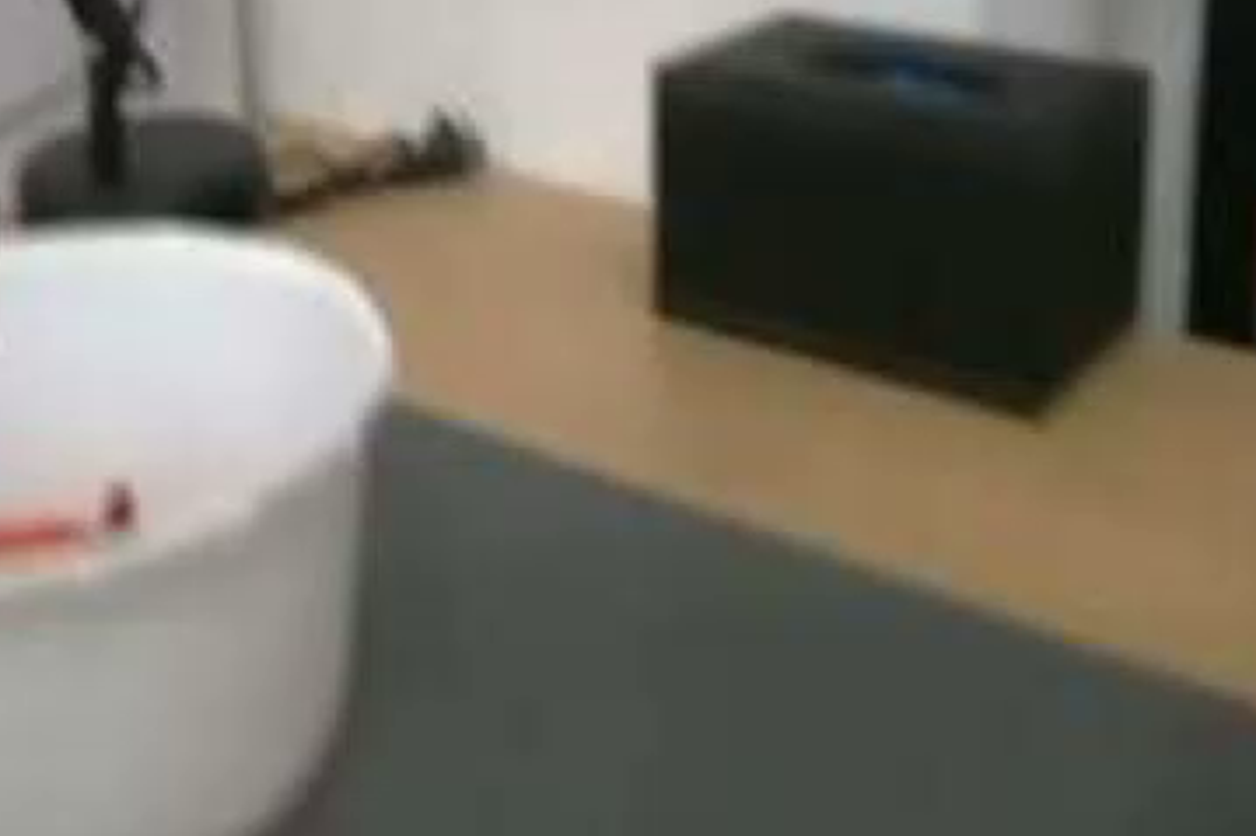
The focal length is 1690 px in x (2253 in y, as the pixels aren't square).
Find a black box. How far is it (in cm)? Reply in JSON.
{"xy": [893, 201], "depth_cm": 74.0}
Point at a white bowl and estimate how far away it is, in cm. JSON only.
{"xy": [89, 718], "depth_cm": 42.9}
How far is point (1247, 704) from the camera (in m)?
0.541
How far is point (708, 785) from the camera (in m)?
0.522
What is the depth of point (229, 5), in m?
1.132
